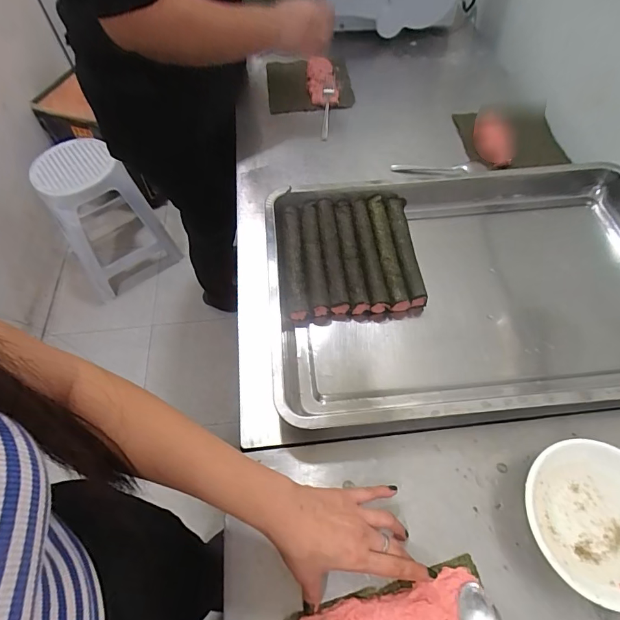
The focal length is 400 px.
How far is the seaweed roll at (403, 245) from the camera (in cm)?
60.4
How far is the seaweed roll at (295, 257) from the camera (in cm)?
59.6
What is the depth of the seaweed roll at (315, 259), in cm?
59.3
